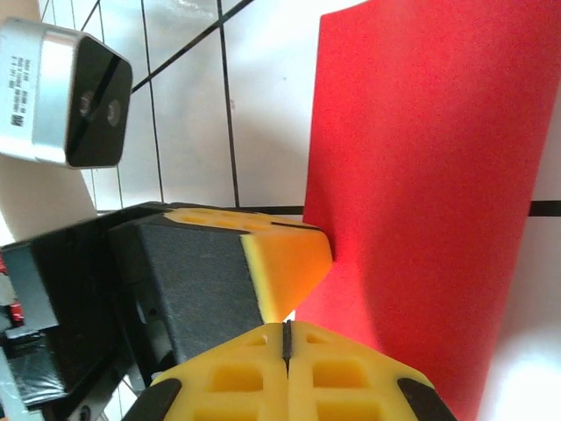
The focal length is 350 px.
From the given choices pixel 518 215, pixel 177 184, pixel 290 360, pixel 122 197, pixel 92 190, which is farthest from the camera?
pixel 92 190

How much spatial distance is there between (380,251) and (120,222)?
0.317ft

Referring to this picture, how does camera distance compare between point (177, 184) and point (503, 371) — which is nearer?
point (503, 371)

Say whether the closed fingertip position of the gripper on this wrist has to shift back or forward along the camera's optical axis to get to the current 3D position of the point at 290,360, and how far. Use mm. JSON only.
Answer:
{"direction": "back", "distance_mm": 24}

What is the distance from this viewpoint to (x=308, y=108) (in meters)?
0.14

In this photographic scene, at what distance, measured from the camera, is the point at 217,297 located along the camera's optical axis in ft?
0.37

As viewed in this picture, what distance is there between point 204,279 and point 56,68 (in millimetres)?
79

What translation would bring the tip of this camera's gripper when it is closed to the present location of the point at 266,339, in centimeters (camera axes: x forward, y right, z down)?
(-1.3, -0.5, -0.5)

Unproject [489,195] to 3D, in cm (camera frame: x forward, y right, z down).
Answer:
(9.5, 5.8, -0.5)

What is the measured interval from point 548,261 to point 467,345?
0.03 meters

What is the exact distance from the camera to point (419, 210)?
0.364 ft

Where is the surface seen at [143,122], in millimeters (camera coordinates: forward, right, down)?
(273, -109, -73)

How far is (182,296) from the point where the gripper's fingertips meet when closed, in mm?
41

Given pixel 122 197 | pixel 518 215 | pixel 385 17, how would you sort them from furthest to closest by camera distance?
pixel 122 197
pixel 385 17
pixel 518 215

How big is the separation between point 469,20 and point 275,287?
96mm

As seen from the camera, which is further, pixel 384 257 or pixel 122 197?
pixel 122 197

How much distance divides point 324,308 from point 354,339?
0.69 inches

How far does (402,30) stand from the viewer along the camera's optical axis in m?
0.11

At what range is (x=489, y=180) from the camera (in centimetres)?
9.5

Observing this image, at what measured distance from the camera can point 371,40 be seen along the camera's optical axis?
0.12m

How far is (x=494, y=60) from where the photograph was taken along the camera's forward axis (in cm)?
9.0

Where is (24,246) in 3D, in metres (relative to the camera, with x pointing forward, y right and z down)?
(0.088, -0.065, 0.008)

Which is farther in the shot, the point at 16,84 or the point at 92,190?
the point at 92,190

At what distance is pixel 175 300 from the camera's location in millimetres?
114

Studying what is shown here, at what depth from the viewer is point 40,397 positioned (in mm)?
92

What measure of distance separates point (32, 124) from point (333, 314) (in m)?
0.13

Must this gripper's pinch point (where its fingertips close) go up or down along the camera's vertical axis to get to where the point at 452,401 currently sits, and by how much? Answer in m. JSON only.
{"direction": "down", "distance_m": 0.025}
